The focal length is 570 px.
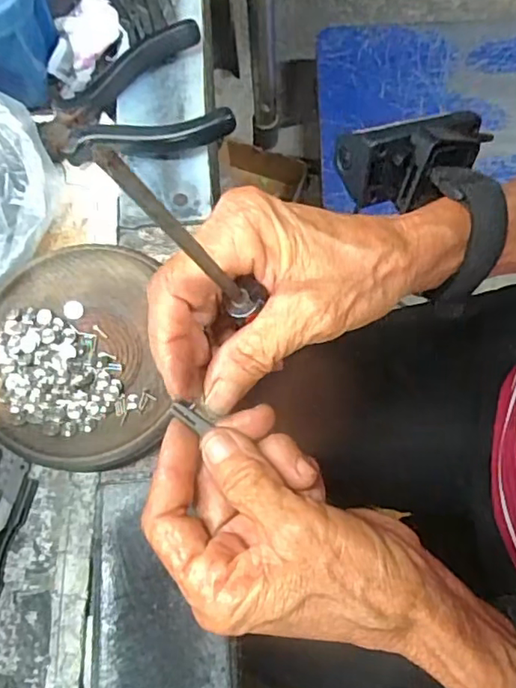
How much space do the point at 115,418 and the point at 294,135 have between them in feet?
2.89

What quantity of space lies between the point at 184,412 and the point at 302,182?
90.5 centimetres

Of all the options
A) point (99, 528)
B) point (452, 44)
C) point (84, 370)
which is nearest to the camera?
point (99, 528)

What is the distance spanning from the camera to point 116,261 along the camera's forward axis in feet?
1.01

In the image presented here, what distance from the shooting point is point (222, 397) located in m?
0.22

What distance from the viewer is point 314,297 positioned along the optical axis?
8.28 inches

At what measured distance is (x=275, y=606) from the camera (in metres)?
0.19

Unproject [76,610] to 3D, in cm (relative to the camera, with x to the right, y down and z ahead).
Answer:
(-8.2, 12.2, 25.0)

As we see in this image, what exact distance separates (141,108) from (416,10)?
1.12 meters

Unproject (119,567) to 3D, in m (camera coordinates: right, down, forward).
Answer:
(-0.061, 0.102, 0.247)

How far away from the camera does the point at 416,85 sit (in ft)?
3.38

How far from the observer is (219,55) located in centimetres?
117.1

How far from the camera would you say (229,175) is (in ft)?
3.68

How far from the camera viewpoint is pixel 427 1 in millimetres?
1264

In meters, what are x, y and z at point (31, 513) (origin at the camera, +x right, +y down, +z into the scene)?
(-0.108, 0.084, 0.270)

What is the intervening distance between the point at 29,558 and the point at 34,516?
19 mm

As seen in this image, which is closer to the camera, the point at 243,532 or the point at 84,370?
the point at 243,532

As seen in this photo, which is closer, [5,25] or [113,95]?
[5,25]

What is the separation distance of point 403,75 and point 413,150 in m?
0.87

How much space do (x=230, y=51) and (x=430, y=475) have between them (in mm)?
1015

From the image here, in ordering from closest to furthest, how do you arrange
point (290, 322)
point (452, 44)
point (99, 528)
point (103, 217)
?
point (290, 322)
point (99, 528)
point (103, 217)
point (452, 44)

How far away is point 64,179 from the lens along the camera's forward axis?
0.34m

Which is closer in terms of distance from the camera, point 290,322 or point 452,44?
point 290,322
